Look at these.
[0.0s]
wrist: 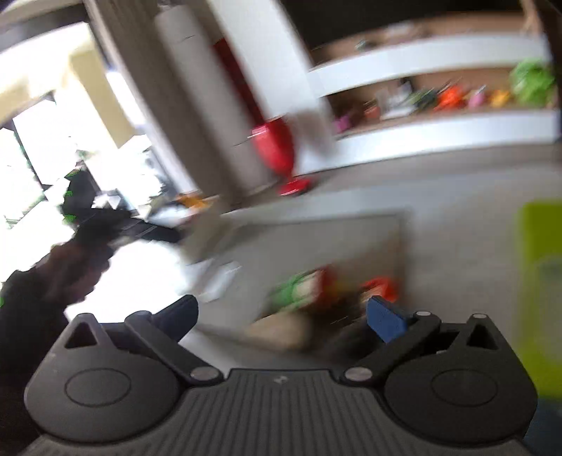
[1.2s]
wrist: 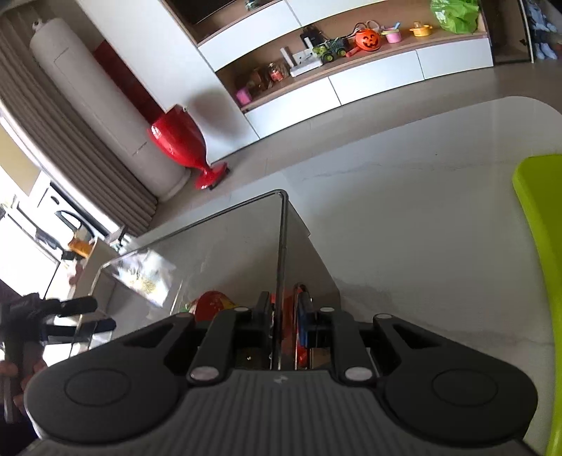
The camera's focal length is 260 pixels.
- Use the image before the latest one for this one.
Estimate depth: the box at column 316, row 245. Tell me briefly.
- Roughly 0.55 meters.
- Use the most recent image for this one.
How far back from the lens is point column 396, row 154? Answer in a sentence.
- I'd say 0.34 meters.
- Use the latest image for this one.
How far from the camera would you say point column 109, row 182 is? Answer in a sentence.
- I'd say 1.47 meters.
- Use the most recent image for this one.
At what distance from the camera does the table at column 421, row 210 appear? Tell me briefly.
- Around 0.26 meters.
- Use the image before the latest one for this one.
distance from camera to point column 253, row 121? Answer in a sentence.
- Its depth is about 1.99 meters.
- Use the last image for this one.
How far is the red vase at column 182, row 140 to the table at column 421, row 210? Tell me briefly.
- Approximately 1.36 meters.
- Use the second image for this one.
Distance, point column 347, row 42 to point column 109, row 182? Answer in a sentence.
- The distance is about 1.81 meters.
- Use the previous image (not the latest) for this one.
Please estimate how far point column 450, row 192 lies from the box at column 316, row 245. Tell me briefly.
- About 0.33 meters apart.
